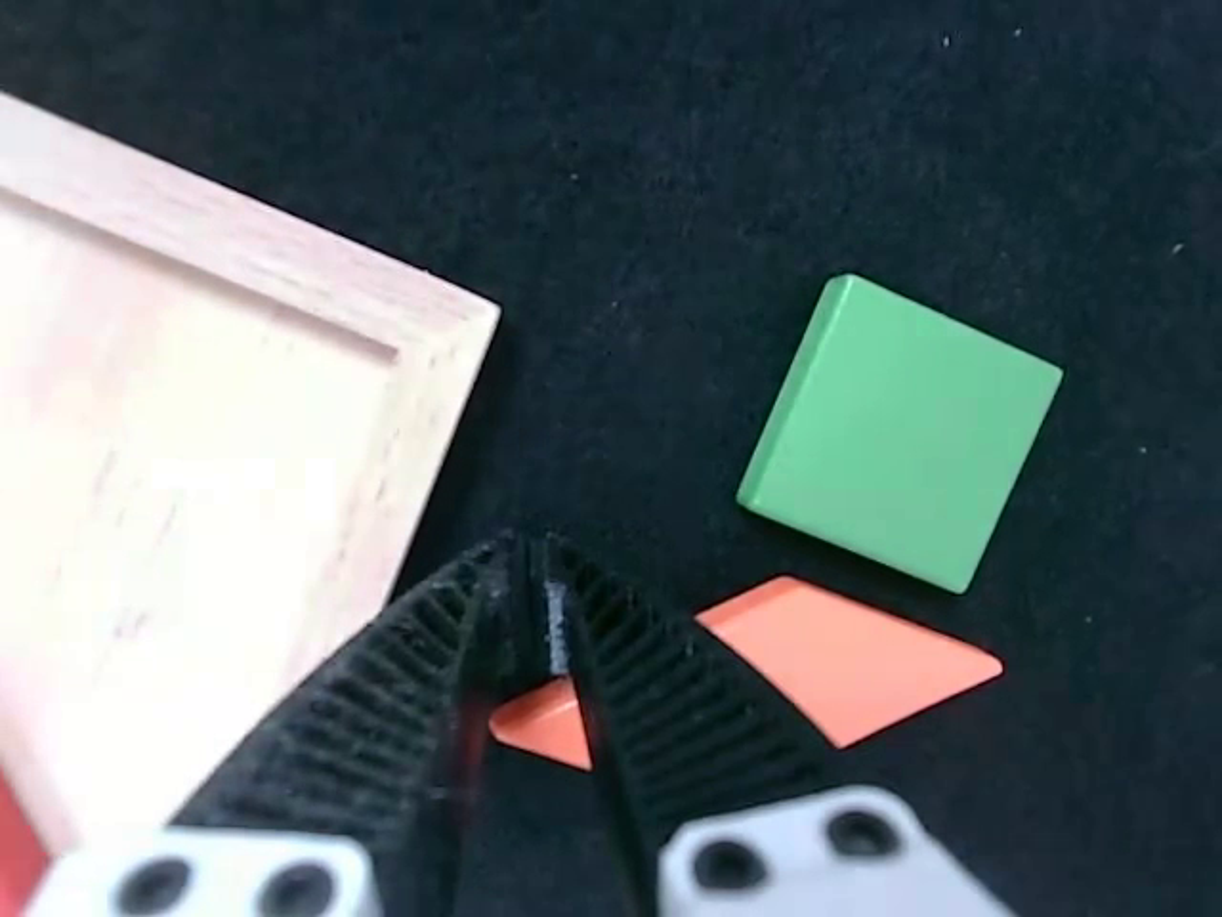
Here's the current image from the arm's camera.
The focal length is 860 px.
Question: Before I do anything, I need to know how wide the green square is. In centimetres, please. Just the number.
Answer: 3.7

Question: what's the real distance the green square at pixel (905, 419) to the large red triangle at pixel (854, 667)
In centimetres, please. Just the number.
Answer: 3.7

